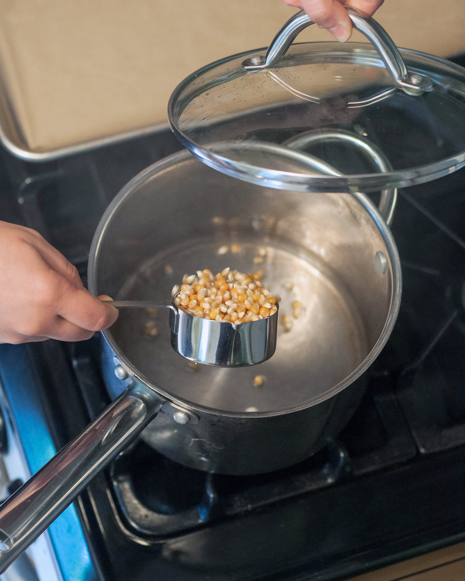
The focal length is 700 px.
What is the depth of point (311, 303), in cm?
55.5
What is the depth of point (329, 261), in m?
0.561
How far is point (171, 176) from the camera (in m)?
0.512
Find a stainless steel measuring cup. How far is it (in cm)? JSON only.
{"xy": [216, 337], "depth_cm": 43.8}
